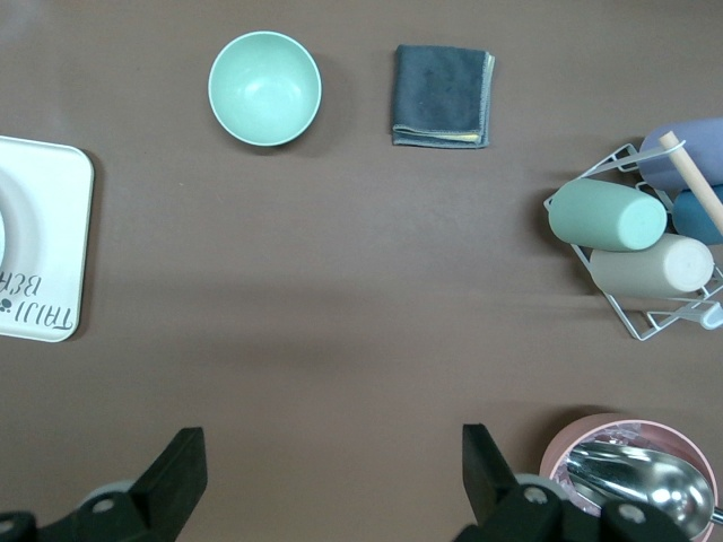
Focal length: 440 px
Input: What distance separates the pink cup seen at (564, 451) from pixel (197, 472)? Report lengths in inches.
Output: Roughly 19.2 inches
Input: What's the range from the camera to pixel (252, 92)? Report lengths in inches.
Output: Roughly 21.9 inches
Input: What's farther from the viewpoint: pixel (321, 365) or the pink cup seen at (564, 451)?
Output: Pixel (321, 365)
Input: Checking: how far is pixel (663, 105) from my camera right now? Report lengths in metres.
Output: Roughly 0.560 metres
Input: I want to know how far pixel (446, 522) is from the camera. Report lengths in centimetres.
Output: Roughly 60.5 centimetres
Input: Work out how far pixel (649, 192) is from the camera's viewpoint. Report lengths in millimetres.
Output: Roughly 563 millimetres
